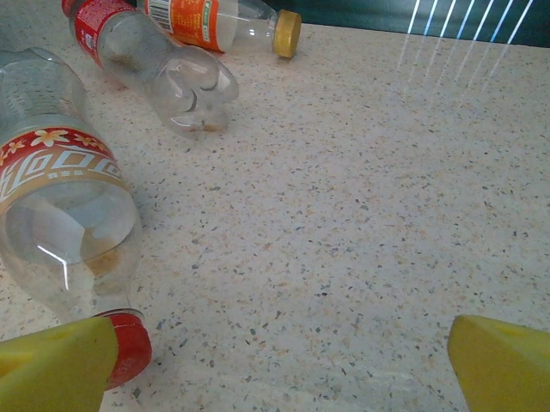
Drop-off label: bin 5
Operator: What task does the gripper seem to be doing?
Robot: Probably picking up or sorting items
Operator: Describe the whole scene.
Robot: Three clear plastic bottles with colourful labels lie on their sides on a pale speckled surface, grouped toward the left and top. Two yellow gripper fingers show at the lower left and right edges, and most of the surface between them is bare. A dark green strip with bright streaks runs along the top right.
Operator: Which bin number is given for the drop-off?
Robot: Bin 5
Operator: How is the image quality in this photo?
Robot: Slightly soft and grainy
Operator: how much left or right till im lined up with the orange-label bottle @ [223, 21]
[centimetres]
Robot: left by 5.3
